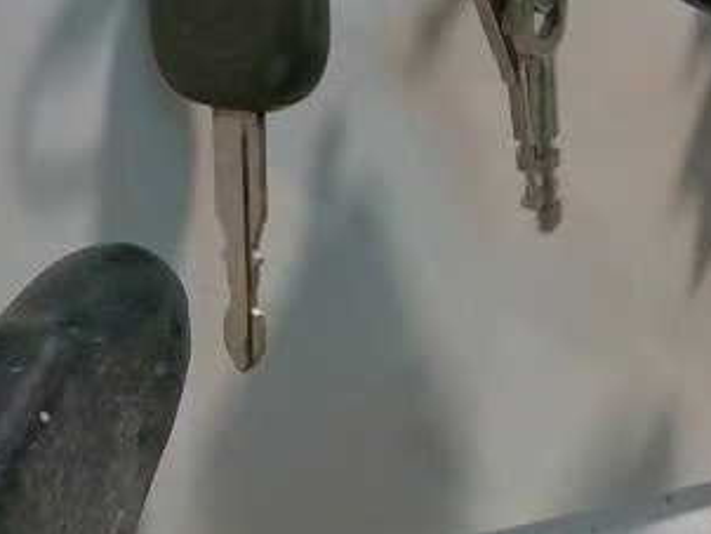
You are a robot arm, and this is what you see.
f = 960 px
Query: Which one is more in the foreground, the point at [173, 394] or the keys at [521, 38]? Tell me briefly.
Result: Going with the point at [173, 394].
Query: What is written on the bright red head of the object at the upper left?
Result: The head of that object is not bright red but dark, and no legible writing is visible on it.
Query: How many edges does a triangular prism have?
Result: Nine edges
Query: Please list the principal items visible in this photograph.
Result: Keys, a dark rounded gripper finger, a pale surface
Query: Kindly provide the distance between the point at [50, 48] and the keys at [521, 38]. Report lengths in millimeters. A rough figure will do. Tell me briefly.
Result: Around 77 mm.
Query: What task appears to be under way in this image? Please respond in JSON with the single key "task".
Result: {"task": "handling or picking up hanging keys"}
